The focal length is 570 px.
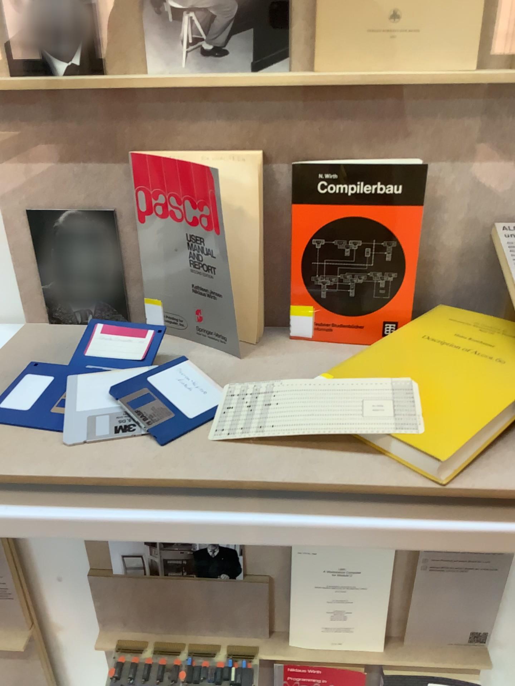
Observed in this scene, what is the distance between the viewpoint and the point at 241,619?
104cm

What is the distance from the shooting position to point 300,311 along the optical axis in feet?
2.22

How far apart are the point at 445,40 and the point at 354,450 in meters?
0.41

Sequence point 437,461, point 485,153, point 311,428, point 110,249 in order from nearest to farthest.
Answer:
point 437,461 → point 311,428 → point 485,153 → point 110,249

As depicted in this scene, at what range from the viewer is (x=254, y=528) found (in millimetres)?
491

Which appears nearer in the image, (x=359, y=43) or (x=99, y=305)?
(x=359, y=43)

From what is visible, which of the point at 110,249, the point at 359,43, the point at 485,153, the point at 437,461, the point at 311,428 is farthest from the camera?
the point at 110,249

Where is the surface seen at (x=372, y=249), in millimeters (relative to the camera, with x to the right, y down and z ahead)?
(130, -96, 635)

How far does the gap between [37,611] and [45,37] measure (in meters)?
1.00

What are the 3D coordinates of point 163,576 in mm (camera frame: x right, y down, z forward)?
(-163, 424, 1004)

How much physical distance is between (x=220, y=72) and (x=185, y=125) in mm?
67

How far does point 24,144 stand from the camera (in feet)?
2.11

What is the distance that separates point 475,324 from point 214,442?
32 centimetres

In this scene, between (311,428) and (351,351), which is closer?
(311,428)

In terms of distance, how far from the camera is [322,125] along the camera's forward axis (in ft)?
2.02

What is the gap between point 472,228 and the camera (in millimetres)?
655

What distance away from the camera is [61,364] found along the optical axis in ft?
2.04

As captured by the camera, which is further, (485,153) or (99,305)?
(99,305)

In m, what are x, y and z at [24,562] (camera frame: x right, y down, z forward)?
(-0.42, 0.42, 1.04)

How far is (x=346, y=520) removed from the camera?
47 centimetres

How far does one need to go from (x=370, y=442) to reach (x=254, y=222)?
0.29 m

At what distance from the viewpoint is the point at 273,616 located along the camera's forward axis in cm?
104

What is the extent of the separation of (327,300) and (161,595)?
26.3 inches
